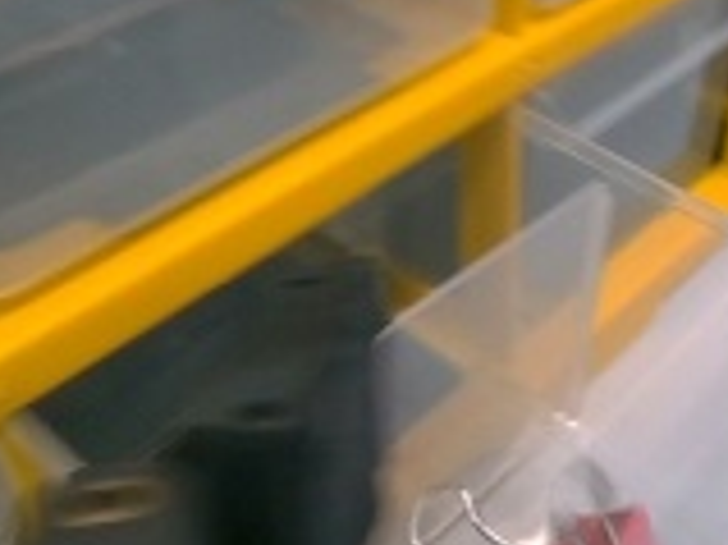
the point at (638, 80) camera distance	23.7 centimeters
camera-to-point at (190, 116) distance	16.0 centimeters
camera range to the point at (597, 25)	22.0 centimeters
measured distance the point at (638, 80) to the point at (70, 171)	14.3 centimeters
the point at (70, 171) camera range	14.9 centimeters
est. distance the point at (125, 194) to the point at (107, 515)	9.1 centimeters
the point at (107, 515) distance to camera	7.3 centimeters
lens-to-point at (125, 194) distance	15.7 centimeters
